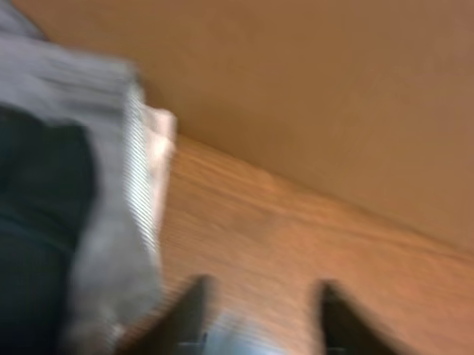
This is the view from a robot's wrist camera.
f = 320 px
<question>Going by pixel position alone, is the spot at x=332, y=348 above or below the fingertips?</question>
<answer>Below</answer>
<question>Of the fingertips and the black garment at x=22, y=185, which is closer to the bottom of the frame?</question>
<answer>The fingertips</answer>
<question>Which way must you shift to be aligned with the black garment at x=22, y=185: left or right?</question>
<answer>Left</answer>
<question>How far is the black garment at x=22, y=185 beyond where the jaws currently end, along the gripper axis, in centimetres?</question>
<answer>7.2 cm</answer>
